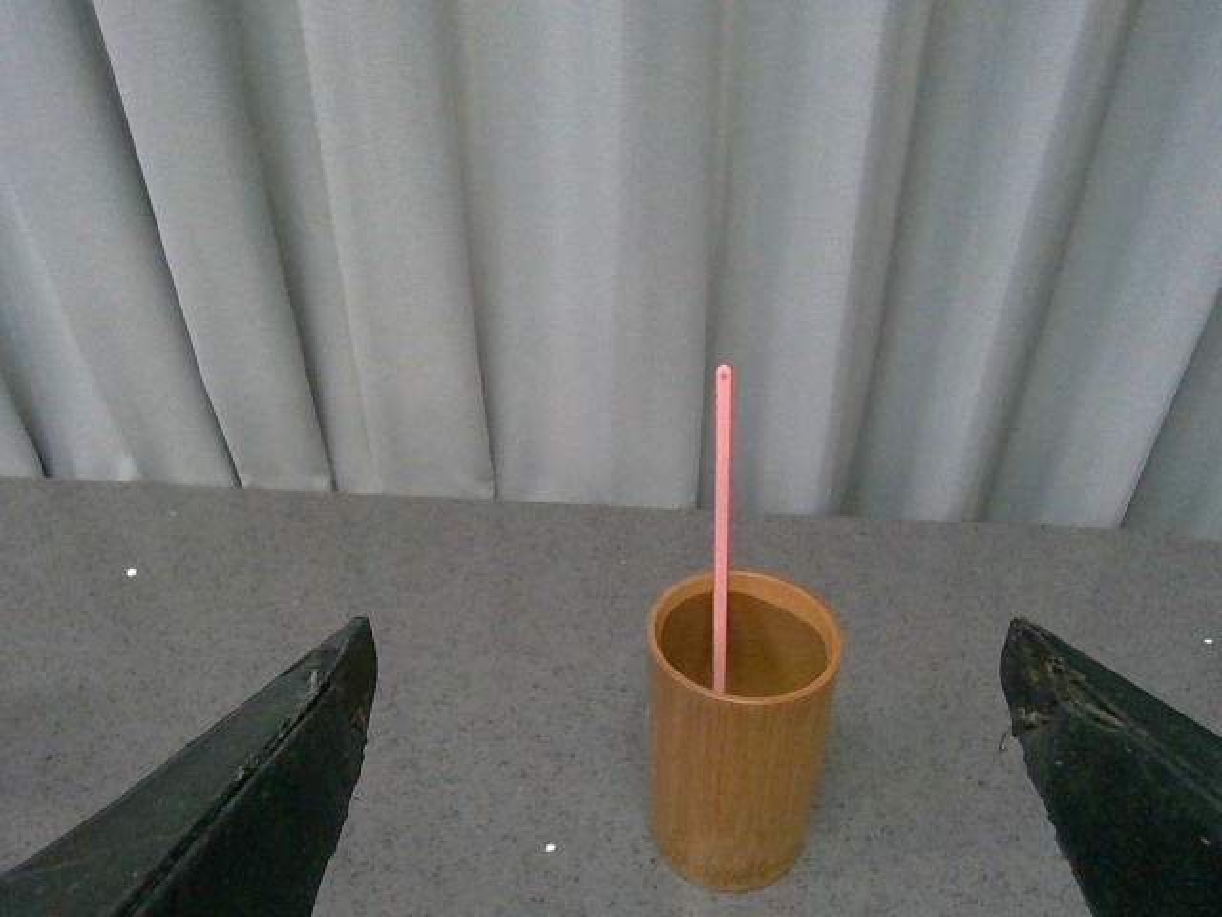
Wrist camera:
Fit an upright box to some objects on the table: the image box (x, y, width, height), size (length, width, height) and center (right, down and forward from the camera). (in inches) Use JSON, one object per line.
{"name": "brown cup", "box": [647, 571, 197, 319], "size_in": [3.1, 3.1, 5.0], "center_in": [2.2, 5.2, 14.0]}

